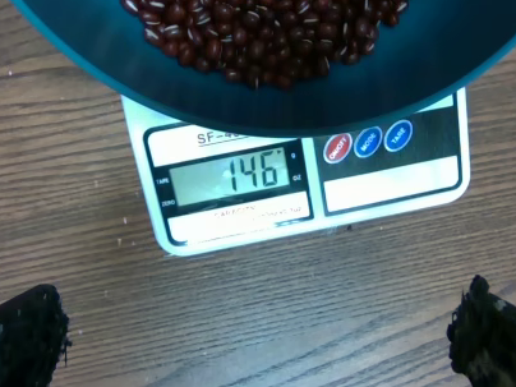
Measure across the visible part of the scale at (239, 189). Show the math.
Real size ≈ 15.3 cm
Edge pixels: (141, 176), (469, 169)
Size in the image = sqrt((469 - 141)^2 + (176 - 169)^2) = 328 px
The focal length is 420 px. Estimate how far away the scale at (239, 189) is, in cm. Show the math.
Depth = focal length * real size / size in the image = 420 * 15.3 / 328 = 19.6 cm
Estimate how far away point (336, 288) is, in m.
0.216
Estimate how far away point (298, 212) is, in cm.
19.5
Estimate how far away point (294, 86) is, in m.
0.155
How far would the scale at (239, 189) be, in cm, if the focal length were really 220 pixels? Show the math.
Depth = focal length * real size / size in the image = 220 * 15.3 / 328 = 10.3 cm
